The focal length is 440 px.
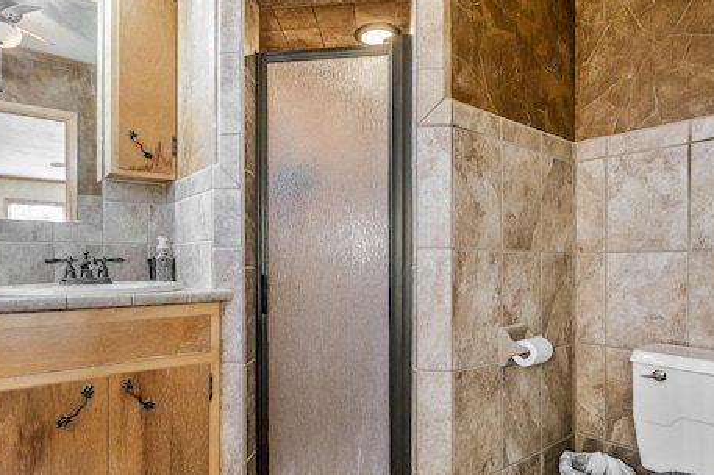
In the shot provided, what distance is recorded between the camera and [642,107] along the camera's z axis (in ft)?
5.92

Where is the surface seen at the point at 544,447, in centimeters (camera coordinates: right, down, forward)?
(73, 82, 172)

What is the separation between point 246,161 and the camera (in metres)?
1.54

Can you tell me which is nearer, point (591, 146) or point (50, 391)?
point (50, 391)

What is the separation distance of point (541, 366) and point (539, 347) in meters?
0.22

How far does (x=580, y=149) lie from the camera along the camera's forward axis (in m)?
1.94

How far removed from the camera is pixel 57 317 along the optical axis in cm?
113

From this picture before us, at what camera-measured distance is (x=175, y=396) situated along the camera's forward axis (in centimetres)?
132

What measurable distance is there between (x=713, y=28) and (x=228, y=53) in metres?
1.68

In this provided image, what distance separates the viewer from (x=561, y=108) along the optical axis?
190 centimetres

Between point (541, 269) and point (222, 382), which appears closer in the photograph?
point (222, 382)

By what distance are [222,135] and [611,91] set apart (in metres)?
1.54

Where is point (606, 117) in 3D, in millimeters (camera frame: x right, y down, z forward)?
(999, -473, 1890)

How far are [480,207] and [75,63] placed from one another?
1.68m

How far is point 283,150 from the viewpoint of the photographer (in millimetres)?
1626

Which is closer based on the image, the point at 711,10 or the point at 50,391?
the point at 50,391

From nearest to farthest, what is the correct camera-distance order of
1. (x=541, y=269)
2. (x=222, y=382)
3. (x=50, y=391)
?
1. (x=50, y=391)
2. (x=222, y=382)
3. (x=541, y=269)

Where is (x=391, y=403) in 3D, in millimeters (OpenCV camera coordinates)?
(117, 589, 1529)

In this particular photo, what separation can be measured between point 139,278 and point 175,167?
19.9 inches

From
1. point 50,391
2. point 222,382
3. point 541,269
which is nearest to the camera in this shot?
point 50,391

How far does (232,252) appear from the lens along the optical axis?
1.49m

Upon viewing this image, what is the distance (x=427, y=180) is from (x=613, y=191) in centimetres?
87

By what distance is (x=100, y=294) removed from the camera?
47.2 inches
